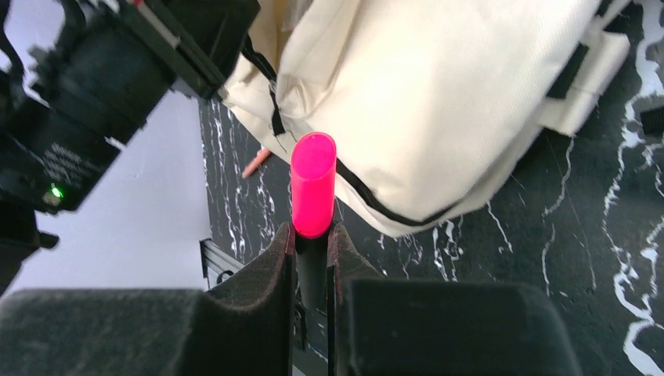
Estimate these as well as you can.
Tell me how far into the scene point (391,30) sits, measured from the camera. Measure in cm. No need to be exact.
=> Maybe 24 cm.
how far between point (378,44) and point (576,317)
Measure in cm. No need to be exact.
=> Straight line: 24 cm.
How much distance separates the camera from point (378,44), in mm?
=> Estimated at 251 mm.
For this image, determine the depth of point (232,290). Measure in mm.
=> Looks like 76 mm.
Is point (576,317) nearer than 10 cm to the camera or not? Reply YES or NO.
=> NO
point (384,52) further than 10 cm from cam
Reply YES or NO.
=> YES
